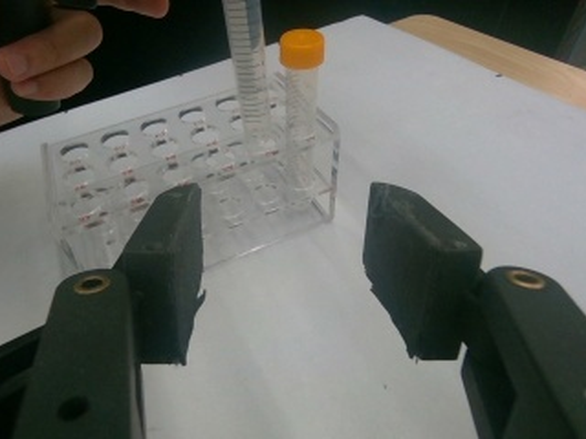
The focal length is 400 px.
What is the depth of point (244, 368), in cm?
20.1
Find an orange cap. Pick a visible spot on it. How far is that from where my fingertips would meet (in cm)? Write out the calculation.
Where the fingertips would meet: pixel (287, 242), depth ≈ 11.2 cm
Orange cap: pixel (301, 41), depth ≈ 18.1 cm
Forward = object depth - fingertip depth = 18.1 - 11.2 = 6.9 cm
Right of the fingertips ≈ 1.2 cm
Down from the fingertips ≈ -8.8 cm
Straight-line distance = √(forward² + right² + down²) = √(6.9² + 1.2² + (-8.8)²) = 11.2 cm
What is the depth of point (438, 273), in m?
0.074
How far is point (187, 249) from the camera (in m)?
0.088
